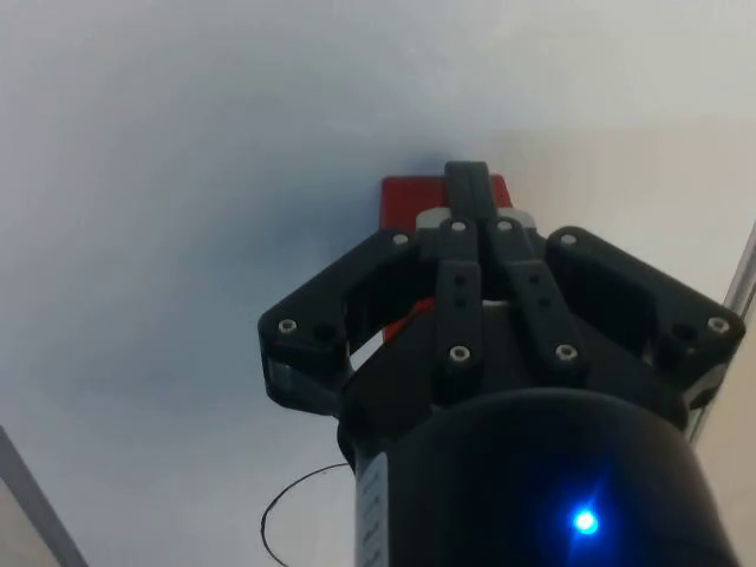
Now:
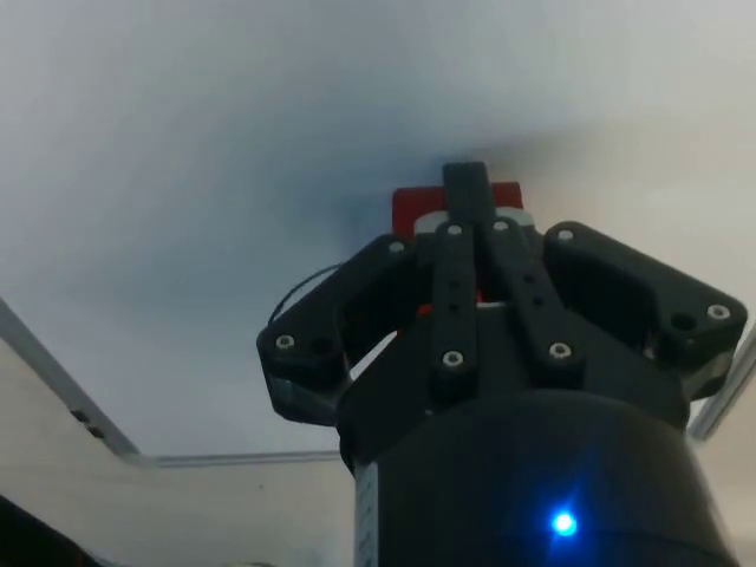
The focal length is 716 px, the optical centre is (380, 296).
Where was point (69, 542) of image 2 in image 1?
out of view
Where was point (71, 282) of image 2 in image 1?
[111, 485]
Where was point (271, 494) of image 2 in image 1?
out of view
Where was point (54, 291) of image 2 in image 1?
[95, 491]
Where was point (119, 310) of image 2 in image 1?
[145, 505]
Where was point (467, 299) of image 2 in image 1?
moved
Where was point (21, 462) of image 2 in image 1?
out of view
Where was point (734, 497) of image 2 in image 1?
out of view
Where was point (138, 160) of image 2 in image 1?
[187, 396]
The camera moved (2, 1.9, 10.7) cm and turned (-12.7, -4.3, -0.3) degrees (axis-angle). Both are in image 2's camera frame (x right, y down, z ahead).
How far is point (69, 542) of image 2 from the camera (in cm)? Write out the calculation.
In image 1: out of view, so can't triangulate
Estimated depth ~ 71.7 cm
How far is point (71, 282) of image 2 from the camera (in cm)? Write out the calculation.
In image 1: (111, 485)
Lens distortion: small
With the camera's turn undone = (111, 485) rotated by (12.7, 4.3, 0.3) degrees = (178, 318)
Shift in x = 178 - 71 = 107 px
Pixels from centre = 178 - 380 = -202 px
Depth = (focal length * move right - pixels from centre * move ahead) / shift = (716 * 2 - (-202) * 10.7) / 107 = (1432 - (-2161.4)) / 107 = 3593.4 / 107 = 33.6 cm
